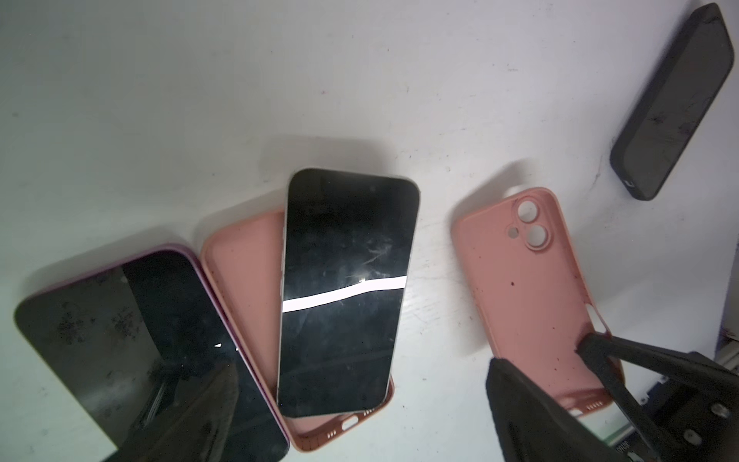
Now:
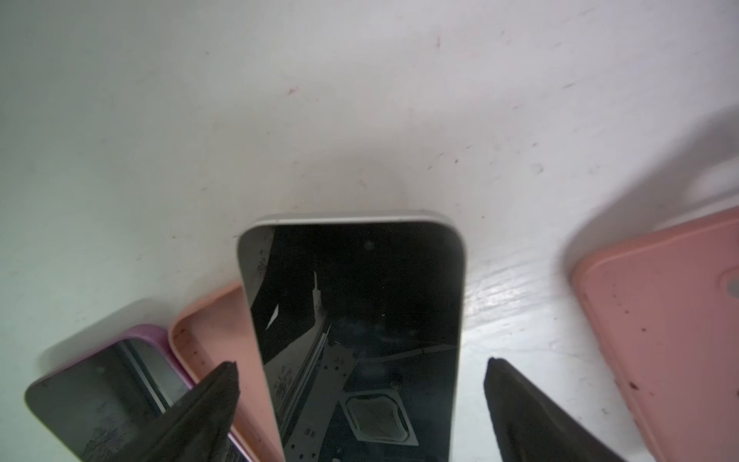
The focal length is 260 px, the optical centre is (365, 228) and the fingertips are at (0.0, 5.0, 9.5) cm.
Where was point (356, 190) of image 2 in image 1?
[352, 162]
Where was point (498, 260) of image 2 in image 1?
[425, 219]
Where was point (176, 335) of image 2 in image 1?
[202, 253]
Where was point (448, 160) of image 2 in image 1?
[406, 155]
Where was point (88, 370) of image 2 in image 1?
[108, 281]
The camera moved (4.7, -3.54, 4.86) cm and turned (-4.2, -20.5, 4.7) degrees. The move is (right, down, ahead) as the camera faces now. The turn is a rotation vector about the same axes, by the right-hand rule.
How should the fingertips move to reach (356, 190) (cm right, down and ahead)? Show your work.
Same point in image 1: (352, 162)
Lens distortion: small
Without the rotation = (352, 162) rotated by (4.2, 20.5, -4.7) degrees = (442, 135)
Shift in x = 442 - 356 = 86 px
Pixels from centre = 442 - 365 = 77 px
Depth = (focal length × move right - pixels from centre × move ahead) / shift = (260 × 4.7 - 77 × 4.86) / 86 = (1222 - 374.22) / 86 = 847.78 / 86 = 9.9 cm
Right of the camera = (x - centre x) × depth / focal length = (356 - 365) × 9.9 / 260 = -0.3 cm
Down from the camera = (y - centre y) × depth / focal length = (190 - 228) × 9.9 / 260 = -1.4 cm
From the fingertips = (right, down, depth) - fingertips = (-0.3, -1.4, 9.9) - (0.0, 5.0, 9.5) = (-0.3, -6.4, 0.4) cm
Between the fingers? no
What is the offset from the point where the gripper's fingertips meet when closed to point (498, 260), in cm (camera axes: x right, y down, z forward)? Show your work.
Same point in image 1: (425, 219)
Lens distortion: small
Without the rotation = (425, 219) rotated by (4.2, 20.5, -4.7) degrees = (536, 186)
Shift in y = 186 - 260 = -74 px
Pixels from centre = 186 - 228 = -42 px
Depth = (focal length × move down - pixels from centre × move ahead) / shift = (260 × (-3.54) - (-42) × 4.86) / (-74) = (-920.4 - (-204.12)) / (-74) = -716.28 / (-74) = 9.7 cm
Right of the camera = (x - centre x) × depth / focal length = (498 - 365) × 9.7 / 260 = 5.0 cm
Down from the camera = (y - centre y) × depth / focal length = (260 - 228) × 9.7 / 260 = 1.2 cm
From the fingertips = (right, down, depth) - fingertips = (5.0, 1.2, 9.7) - (0.0, 5.0, 9.5) = (5.0, -3.8, 0.2) cm
Between the fingers? no
